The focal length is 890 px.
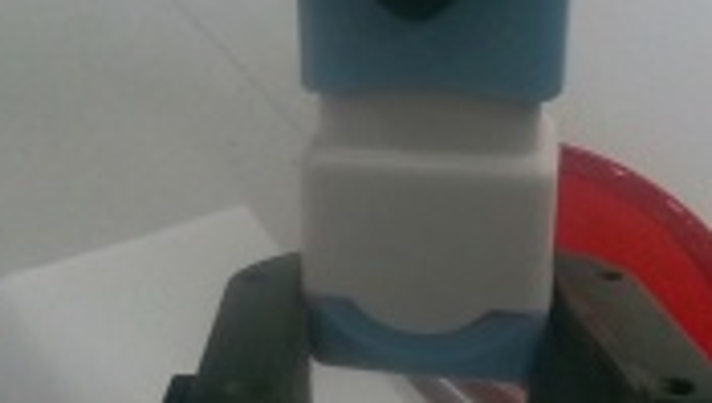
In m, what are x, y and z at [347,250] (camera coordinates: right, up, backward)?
(-0.001, -0.005, -0.088)

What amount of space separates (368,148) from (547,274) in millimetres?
22

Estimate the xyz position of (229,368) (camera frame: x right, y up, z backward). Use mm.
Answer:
(-11, -15, -76)

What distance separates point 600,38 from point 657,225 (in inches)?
4.10

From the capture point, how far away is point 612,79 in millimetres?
269

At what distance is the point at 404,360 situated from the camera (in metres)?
0.091

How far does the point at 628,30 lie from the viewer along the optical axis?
0.968 ft

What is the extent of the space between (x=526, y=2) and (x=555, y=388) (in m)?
0.038

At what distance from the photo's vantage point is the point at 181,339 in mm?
157

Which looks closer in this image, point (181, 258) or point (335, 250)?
point (335, 250)

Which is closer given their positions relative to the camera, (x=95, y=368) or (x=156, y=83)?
(x=95, y=368)

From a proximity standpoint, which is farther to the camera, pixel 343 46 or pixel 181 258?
pixel 181 258

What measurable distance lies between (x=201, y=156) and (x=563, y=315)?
0.121 meters

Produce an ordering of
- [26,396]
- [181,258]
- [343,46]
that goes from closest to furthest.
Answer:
[343,46]
[26,396]
[181,258]

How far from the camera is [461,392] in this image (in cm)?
16.4

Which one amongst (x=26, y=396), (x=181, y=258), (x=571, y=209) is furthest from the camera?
(x=571, y=209)

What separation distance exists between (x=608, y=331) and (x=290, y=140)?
133 mm

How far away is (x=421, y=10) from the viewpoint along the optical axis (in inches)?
3.00

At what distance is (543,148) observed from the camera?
0.274 feet

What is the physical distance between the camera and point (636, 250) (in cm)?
19.0

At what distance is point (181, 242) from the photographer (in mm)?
174

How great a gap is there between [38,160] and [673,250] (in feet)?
0.446

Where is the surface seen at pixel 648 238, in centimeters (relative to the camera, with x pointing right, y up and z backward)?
(6.4, -0.8, -19.4)
